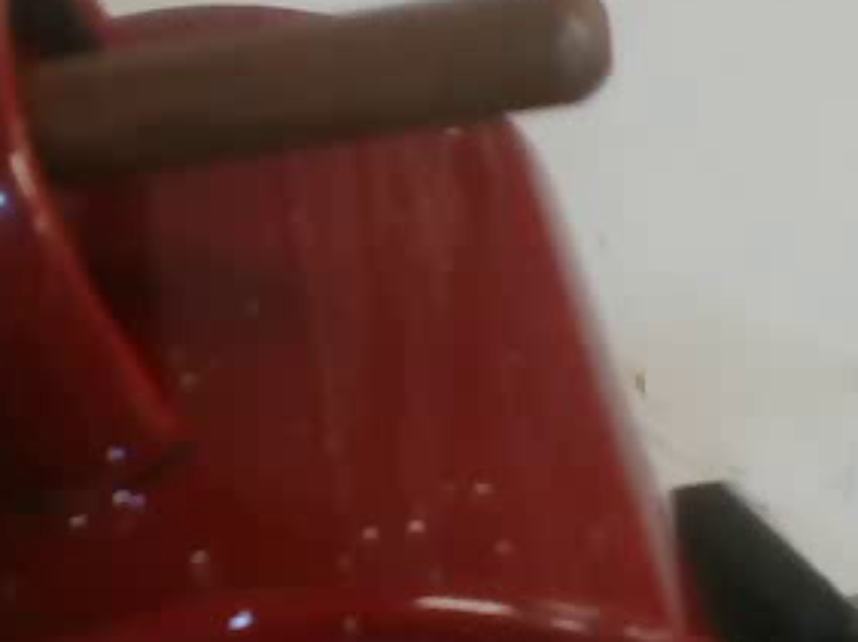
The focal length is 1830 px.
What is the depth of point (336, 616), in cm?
12.2
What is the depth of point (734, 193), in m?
0.389
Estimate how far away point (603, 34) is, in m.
0.136
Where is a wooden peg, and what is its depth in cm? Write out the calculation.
Location: (327, 77)
Edges: (29, 124), (606, 37)
Span in pixels = √((606 − 29)² + (124 − 37)²) = 584 px
Physical span ≈ 4.4 cm
Distance = focal length × physical span / span in pixels = 1830 × 4.4 / 584 = 13.8 cm
